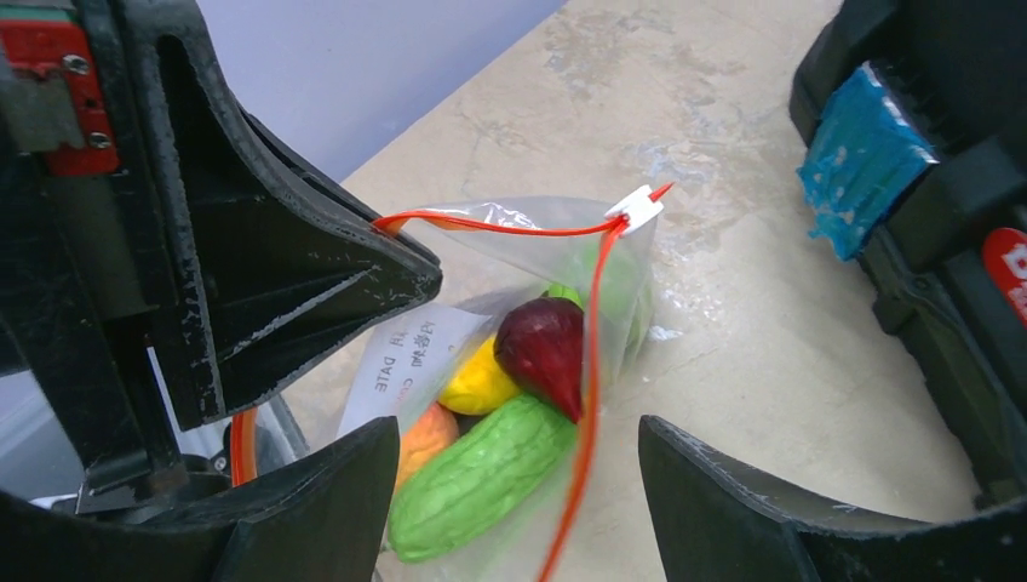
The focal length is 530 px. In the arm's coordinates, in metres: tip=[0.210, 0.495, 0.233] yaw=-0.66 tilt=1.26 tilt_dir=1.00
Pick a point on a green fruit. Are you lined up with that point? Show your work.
Green fruit: at (476, 481)
Where the gripper would land if it went straight down: (607, 517)
Error right in the image: about -0.047 m
Error up in the image: about 0.005 m
Image right, in the arm's axes = (cos(yaw), sin(yaw)) = (cos(-0.66), sin(-0.66)) = (0.790, -0.613)
Image up, in the arm's axes = (-sin(yaw), cos(yaw)) = (0.613, 0.790)
Move = error right * image right + error up * image up = -0.047 * (0.790, -0.613) + 0.005 * (0.613, 0.790) = (-0.034, 0.033) m
Target = tip + move = (0.210, 0.495) + (-0.034, 0.033) = (0.176, 0.528) m
Length of the move = sqrt((-0.034)^2 + 0.033^2) = 0.047 m
Lined up (within 0.02 m)? 0.047 >= 0.02, so no
